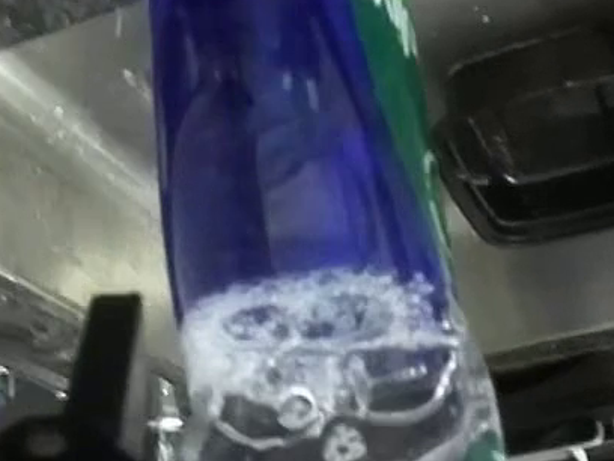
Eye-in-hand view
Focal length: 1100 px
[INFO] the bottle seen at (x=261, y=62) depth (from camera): 210 millimeters.
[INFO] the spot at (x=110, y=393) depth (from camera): 127 millimeters.
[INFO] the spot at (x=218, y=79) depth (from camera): 211 millimeters.
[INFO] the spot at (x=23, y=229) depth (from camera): 658 millimeters.
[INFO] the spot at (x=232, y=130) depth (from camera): 208 millimeters.
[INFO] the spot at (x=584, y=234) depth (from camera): 882 millimeters.
